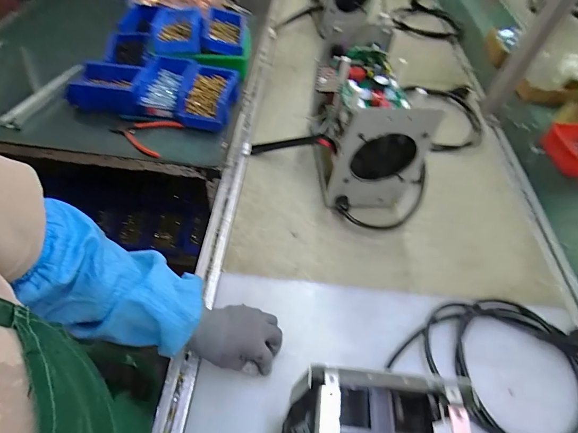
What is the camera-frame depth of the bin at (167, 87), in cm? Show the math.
Edges: (164, 56), (164, 119)
Physical span across the view ~ 15.0 cm
Apparent span = 119 - 56 = 63 px
Focal length ~ 330 px
Distance = focal length * physical span / apparent span = 330 * 15.0 / 63 = 78.6 cm
